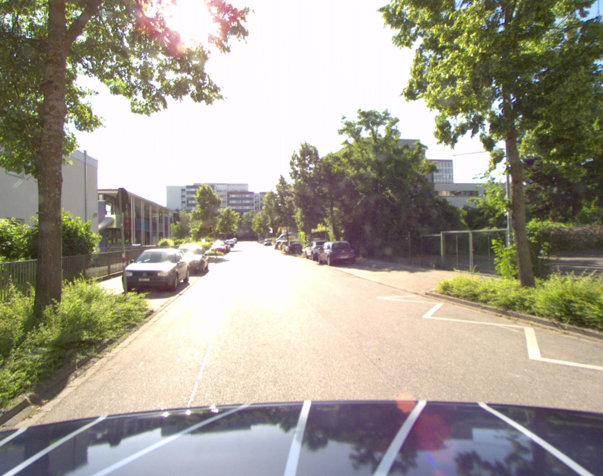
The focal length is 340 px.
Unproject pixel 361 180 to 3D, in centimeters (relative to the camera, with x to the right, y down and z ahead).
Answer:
(458, -427, 2494)

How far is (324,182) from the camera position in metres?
28.4

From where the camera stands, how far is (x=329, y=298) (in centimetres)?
1027

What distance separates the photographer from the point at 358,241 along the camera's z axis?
2630 centimetres

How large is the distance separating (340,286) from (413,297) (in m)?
3.28

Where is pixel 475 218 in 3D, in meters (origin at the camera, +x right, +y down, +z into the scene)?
(16.51, -1.81, 31.52)

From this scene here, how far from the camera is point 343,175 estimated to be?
28.9m

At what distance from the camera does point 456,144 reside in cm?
923

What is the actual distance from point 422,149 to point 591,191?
18.0m

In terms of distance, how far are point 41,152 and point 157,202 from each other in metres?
47.3

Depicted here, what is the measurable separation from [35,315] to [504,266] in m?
12.6

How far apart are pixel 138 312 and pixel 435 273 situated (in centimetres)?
1194

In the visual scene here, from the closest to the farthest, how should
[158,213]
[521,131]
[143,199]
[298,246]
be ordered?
[521,131] < [298,246] < [143,199] < [158,213]

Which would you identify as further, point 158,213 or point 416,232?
point 158,213

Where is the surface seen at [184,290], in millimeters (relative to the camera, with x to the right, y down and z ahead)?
(-4323, 1974, 12896)

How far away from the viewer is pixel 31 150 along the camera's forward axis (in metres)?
5.32

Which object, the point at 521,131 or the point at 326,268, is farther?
the point at 326,268

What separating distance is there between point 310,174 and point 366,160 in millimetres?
7151

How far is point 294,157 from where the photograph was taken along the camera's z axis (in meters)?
30.0

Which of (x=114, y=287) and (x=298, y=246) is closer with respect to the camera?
(x=114, y=287)

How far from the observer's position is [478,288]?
8906 mm

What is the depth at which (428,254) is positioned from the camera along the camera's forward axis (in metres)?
26.8

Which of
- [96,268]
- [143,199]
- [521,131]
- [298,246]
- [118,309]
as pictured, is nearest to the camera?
[521,131]
